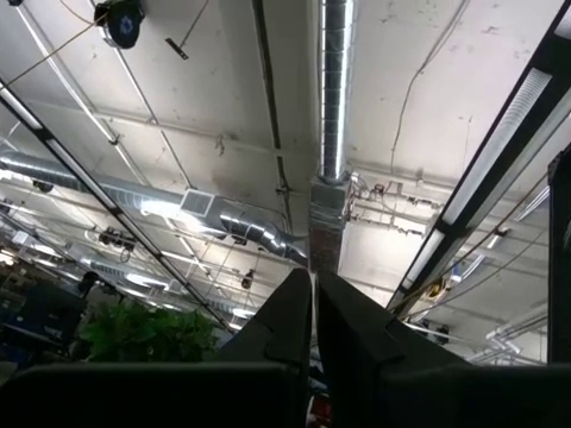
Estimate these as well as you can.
What is the true 3D distance from pixel (x=193, y=188) to pixel (x=388, y=240)? No need to be exact.
2.0 meters
Let me know whether pixel (x=388, y=240) is farther from the camera than 3 meters.
yes
Is pixel (x=351, y=240) at a shallower depth than pixel (x=507, y=213)?
no
